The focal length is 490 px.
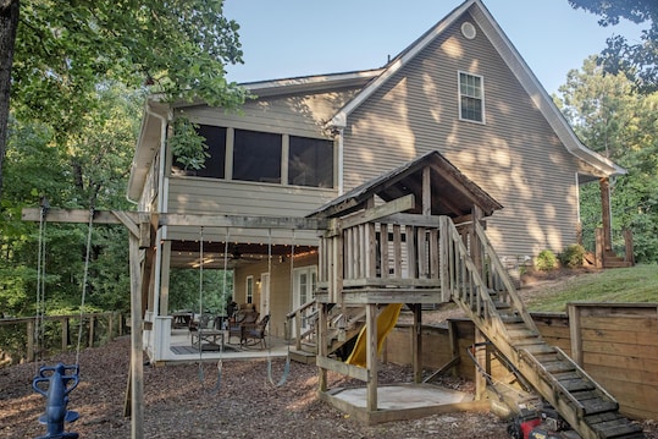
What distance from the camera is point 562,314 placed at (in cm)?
646

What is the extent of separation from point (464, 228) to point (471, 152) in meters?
7.24

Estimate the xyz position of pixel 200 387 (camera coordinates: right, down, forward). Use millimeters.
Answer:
(-2291, 3002, 8886)

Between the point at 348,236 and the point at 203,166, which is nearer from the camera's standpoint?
the point at 348,236

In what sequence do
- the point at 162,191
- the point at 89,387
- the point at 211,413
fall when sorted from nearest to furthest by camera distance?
the point at 211,413 < the point at 89,387 < the point at 162,191

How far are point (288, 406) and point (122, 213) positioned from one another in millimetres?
3718

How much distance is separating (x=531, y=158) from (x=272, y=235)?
8.69 meters

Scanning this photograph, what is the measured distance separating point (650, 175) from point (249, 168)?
2554 centimetres

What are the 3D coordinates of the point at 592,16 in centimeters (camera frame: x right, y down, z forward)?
(529, -406, 974)

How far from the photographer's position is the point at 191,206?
11.5 metres

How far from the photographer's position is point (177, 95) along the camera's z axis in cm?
995

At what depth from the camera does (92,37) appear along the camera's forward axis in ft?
28.3

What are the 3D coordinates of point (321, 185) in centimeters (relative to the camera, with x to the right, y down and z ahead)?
(-18, -88, 1286)

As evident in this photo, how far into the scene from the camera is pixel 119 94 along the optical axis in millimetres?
24013

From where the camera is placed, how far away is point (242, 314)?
16587 mm

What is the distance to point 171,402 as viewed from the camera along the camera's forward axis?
7.76 m

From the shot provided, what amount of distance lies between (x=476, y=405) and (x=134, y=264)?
4.85 meters

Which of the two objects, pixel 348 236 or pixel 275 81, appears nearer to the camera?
pixel 348 236

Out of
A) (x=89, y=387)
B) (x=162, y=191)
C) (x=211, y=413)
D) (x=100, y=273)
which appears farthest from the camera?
(x=100, y=273)

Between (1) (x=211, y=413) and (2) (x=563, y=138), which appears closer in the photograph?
(1) (x=211, y=413)

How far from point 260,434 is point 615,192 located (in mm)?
28125

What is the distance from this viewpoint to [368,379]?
636 cm

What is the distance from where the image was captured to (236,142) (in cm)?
1219
